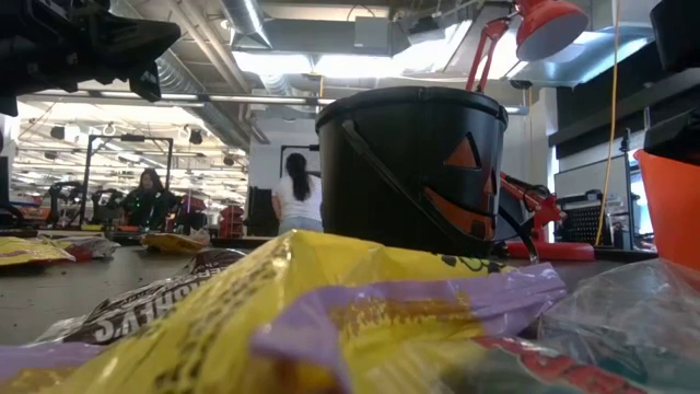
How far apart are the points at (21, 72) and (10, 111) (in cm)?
5.5
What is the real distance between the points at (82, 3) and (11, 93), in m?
0.124
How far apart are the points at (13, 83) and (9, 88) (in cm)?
1.0
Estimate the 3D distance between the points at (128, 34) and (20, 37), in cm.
10.5
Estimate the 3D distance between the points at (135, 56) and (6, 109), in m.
0.157
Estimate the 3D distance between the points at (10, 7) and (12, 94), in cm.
14.3
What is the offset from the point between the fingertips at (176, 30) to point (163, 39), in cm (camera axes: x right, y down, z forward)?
-1.2, 1.2, -0.4
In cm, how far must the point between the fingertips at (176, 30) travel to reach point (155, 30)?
2.0
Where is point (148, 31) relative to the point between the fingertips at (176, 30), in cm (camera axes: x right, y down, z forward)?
-2.4, 0.6, -1.1
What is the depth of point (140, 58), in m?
0.385
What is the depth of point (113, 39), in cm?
36.8
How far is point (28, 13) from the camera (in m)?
0.288
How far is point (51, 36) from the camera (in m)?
0.309
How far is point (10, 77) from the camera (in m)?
0.367
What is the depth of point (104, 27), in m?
0.360
